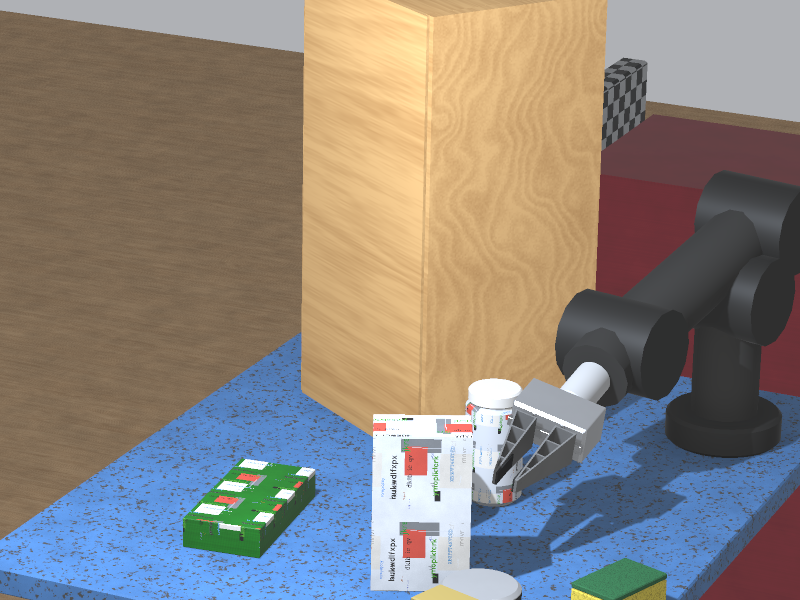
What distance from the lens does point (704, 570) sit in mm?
3334

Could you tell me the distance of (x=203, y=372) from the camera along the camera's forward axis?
617.6 cm

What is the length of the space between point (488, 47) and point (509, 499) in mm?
499

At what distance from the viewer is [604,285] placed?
4.714 m

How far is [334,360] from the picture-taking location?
3715 mm

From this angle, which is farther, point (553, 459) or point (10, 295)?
point (10, 295)

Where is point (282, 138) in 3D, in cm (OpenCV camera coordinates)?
(-28.7, -39.4, 768.5)

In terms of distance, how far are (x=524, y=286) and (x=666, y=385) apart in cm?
21.0

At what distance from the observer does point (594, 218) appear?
3.610 meters

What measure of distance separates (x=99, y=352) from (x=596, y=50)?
9.438ft

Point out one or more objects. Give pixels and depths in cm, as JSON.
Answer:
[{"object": "box", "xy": [249, 508], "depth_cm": 337.8}]

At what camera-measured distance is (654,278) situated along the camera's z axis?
3.530 meters

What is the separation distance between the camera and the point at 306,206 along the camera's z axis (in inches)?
146.14

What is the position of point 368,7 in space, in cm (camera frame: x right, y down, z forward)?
(-3.5, -32.7, 351.5)

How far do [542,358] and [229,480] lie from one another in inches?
16.39

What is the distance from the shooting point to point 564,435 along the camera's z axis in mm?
3348

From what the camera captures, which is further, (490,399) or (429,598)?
(490,399)

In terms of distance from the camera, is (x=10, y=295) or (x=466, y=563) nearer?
(x=466, y=563)
